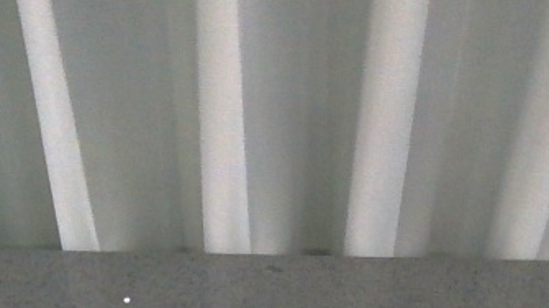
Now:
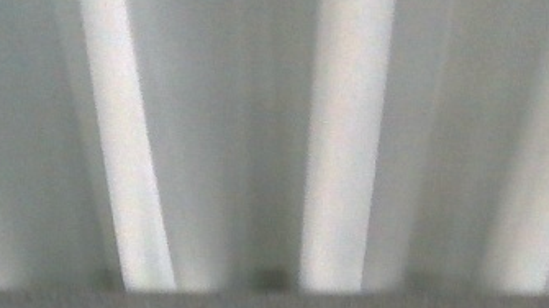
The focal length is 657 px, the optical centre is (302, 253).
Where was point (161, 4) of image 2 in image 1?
[260, 29]
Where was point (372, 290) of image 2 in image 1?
[403, 255]
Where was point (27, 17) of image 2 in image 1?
[155, 39]
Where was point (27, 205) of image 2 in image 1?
[138, 184]
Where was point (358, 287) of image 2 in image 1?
[391, 251]
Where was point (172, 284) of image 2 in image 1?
[248, 246]
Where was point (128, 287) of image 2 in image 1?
[210, 249]
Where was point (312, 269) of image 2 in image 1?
[355, 237]
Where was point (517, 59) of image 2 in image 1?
[512, 74]
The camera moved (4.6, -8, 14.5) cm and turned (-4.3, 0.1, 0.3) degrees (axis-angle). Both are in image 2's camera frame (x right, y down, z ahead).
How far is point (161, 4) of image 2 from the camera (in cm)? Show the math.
In image 1: (260, 29)
Lens distortion: small
With the camera's turn undone = (260, 29) rotated by (4.3, -0.1, -0.3) degrees = (256, -27)
Shift in x = 256 - 161 = 95 px
Pixels from centre = 256 - 302 = -46 px
Depth = (focal length * move right - pixels from centre * move ahead) / shift = (657 * 4.6 - (-46) * 14.5) / 95 = (3022.2 - (-667)) / 95 = 3689.2 / 95 = 38.8 cm
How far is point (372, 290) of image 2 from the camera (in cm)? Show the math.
In image 1: (403, 255)
Lens distortion: small
With the camera's turn undone = (403, 255) rotated by (4.3, -0.1, -0.3) degrees = (402, 205)
Shift in y = 205 - 290 = -85 px
Pixels from centre = 205 - 253 = -48 px
Depth = (focal length * move down - pixels from centre * move ahead) / shift = (657 * (-8) - (-48) * 14.5) / (-85) = (-5256 - (-696)) / (-85) = -4560 / (-85) = 53.6 cm
